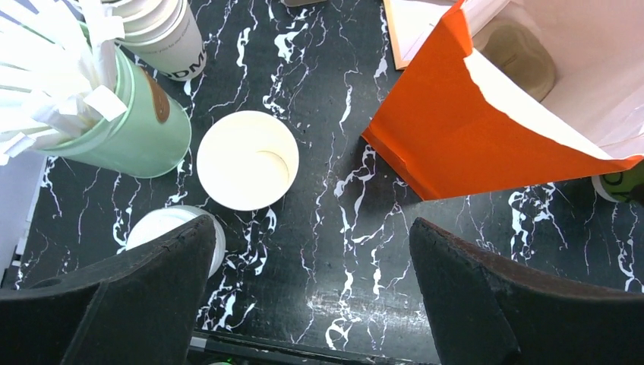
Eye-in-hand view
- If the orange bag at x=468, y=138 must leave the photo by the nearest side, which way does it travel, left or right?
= right
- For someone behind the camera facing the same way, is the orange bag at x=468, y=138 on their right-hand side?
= yes
